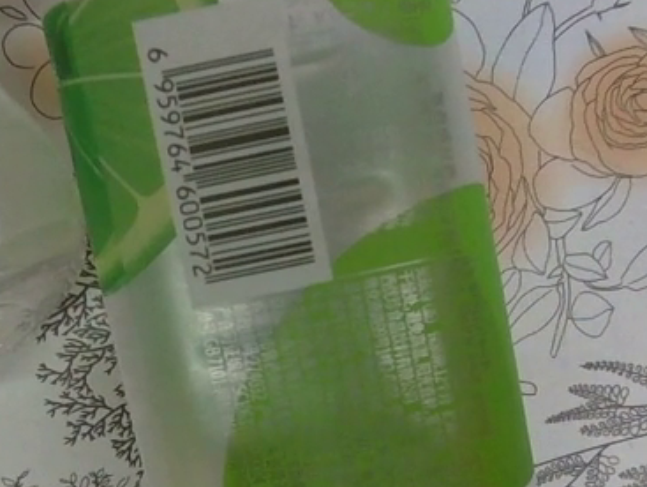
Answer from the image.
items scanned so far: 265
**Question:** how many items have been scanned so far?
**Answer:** 265 items

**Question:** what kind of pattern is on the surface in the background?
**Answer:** line-drawn flowers and leaves

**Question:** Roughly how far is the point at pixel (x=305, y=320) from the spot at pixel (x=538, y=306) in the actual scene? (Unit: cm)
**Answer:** 7.7

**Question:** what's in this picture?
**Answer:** a clear and green package with a white barcode sticker lies on a pale surface printed with flowers and leaves.

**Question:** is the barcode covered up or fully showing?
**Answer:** the barcode is fully showing.

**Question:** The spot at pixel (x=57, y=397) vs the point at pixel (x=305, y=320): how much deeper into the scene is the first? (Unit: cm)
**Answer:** 5.7

